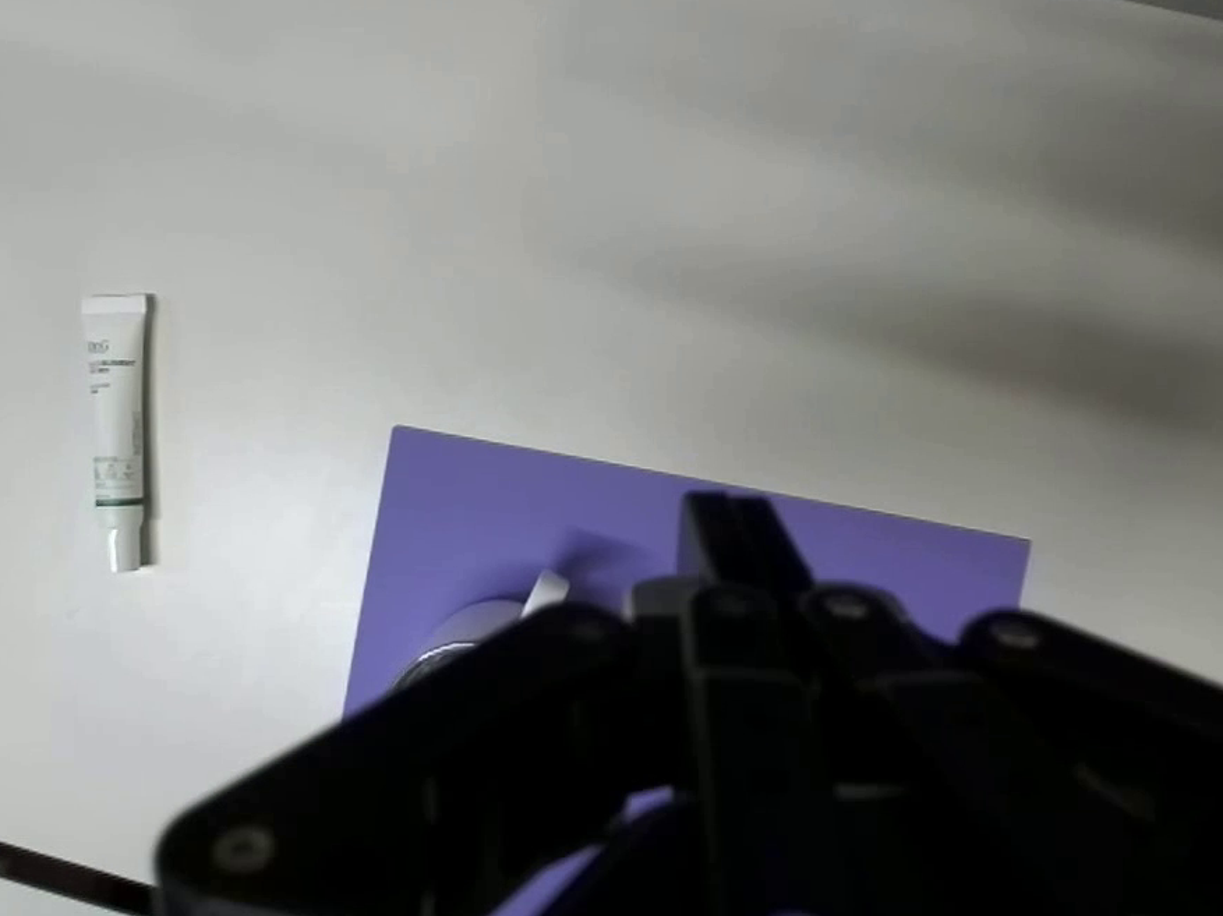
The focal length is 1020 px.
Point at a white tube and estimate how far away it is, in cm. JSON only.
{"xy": [112, 310], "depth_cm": 53.1}
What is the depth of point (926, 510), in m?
0.508
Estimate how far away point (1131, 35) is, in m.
0.493
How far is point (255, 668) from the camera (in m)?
0.537
